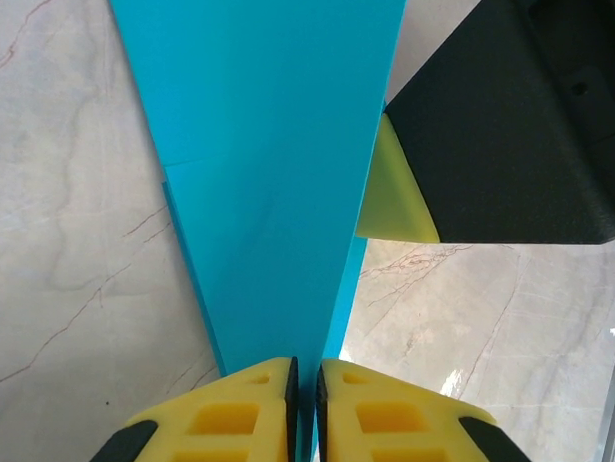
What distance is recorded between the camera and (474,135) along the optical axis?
0.087 metres

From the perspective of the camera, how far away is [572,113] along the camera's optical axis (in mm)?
83

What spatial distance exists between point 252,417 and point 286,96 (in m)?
0.076

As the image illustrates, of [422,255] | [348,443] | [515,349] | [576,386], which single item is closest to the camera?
[348,443]

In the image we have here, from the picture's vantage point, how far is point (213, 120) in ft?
0.363

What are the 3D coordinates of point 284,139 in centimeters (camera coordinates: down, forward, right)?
(-2.4, 10.4, -0.6)

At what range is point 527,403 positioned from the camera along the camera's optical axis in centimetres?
17.6

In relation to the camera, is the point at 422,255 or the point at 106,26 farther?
the point at 422,255

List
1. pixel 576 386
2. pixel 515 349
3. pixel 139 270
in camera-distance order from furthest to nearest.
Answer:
pixel 576 386, pixel 515 349, pixel 139 270

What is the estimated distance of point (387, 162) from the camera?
9.6 centimetres

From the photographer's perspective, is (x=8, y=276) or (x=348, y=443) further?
(x=8, y=276)

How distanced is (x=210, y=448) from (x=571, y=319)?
22.0 cm

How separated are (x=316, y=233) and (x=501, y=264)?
0.127 meters

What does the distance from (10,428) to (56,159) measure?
0.060 metres

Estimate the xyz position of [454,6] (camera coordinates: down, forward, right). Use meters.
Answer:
(-0.120, 0.208, 0.079)

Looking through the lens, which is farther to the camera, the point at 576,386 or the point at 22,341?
the point at 576,386

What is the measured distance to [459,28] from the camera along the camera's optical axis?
0.286ft

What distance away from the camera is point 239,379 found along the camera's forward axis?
7.7cm

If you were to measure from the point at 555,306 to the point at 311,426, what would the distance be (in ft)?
0.577

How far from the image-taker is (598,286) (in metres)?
0.236

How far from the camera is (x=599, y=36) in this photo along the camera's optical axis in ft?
0.270

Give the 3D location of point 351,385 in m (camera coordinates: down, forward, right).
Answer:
(0.029, 0.075, 0.008)

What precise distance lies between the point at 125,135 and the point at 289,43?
0.050 metres
